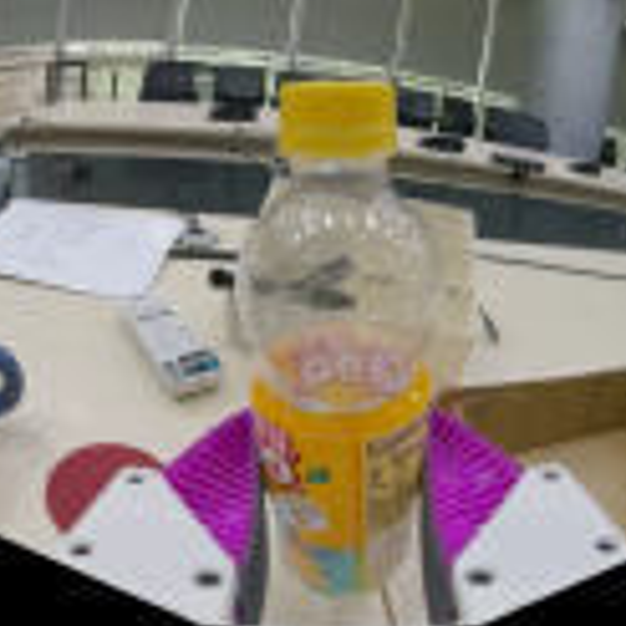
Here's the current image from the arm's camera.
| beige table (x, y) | <587, 323> |
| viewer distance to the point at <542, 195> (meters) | 1.77 |
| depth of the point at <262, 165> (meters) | 1.80 |
